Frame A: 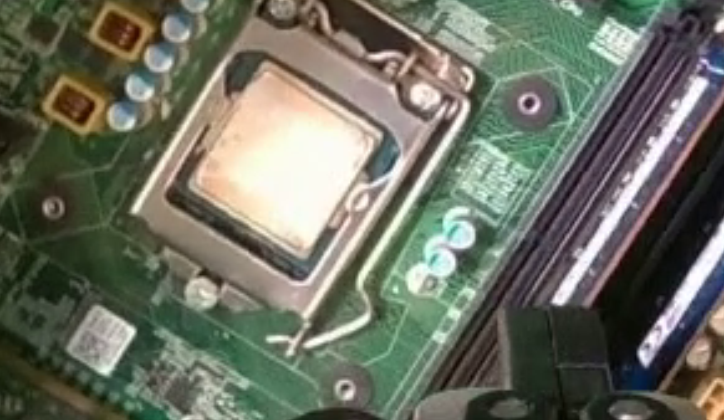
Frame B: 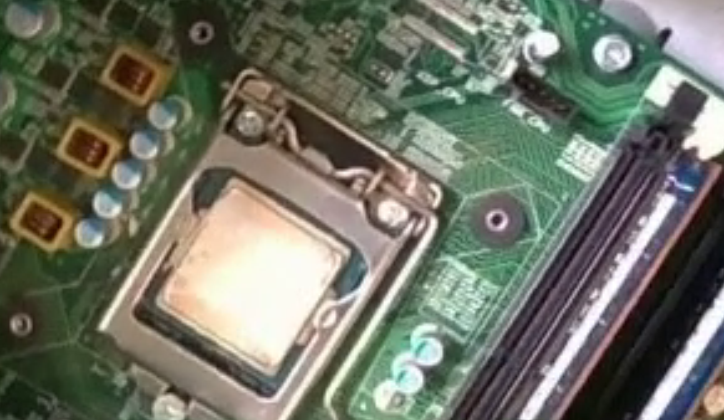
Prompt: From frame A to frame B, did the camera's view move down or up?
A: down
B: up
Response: B

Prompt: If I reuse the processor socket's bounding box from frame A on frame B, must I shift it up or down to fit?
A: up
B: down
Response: B

